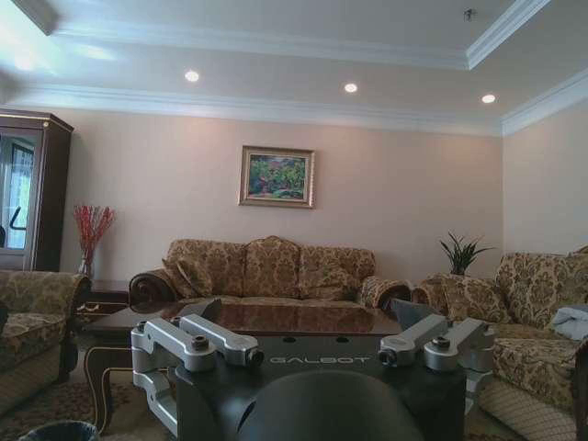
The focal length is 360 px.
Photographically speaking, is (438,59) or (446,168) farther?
(446,168)

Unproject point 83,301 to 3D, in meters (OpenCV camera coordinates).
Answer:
(-1.388, 0.534, 2.416)

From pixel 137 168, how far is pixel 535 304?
12.232 feet

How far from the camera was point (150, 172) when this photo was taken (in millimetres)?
3812

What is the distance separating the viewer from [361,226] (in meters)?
3.937

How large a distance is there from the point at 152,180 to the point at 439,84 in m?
3.043

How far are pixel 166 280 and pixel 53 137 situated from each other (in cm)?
190.7

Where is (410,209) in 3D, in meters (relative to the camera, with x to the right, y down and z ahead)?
(1.354, -0.156, 3.995)

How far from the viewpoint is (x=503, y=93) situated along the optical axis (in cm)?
351.4

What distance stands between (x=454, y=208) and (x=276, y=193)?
201.4cm

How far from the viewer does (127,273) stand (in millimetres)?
3707

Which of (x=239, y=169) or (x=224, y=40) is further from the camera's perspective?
(x=239, y=169)

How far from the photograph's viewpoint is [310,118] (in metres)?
3.987

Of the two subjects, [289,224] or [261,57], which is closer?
[261,57]

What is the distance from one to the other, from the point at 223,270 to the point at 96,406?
1.865 metres

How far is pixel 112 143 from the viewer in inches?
149.75

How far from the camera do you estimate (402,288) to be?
292.3 cm

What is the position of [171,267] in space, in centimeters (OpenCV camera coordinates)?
(-98.4, 37.7, 301.8)

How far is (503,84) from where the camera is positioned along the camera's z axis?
10.960ft

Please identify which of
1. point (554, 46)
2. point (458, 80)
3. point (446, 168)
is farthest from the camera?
point (446, 168)

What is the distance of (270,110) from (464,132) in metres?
2.243

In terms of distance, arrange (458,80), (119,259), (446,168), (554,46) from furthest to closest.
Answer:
(446,168) > (119,259) > (458,80) > (554,46)

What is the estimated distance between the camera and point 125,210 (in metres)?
3.759
